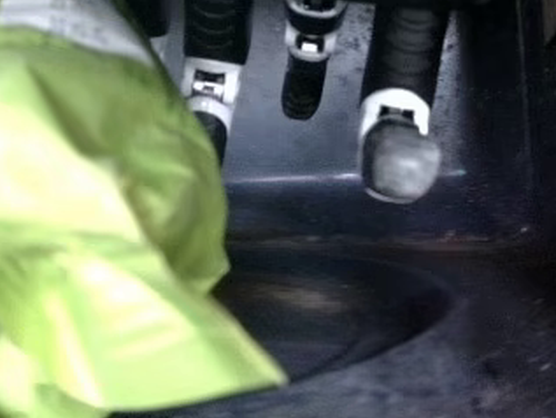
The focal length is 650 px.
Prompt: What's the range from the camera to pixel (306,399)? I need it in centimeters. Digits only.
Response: 10.1

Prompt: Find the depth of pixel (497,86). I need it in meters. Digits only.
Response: 0.298

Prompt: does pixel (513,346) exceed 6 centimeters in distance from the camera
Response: yes

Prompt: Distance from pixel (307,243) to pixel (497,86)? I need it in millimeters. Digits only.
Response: 118

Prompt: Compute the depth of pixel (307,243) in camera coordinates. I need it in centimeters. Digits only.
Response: 31.3

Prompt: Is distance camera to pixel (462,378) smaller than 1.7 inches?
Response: no

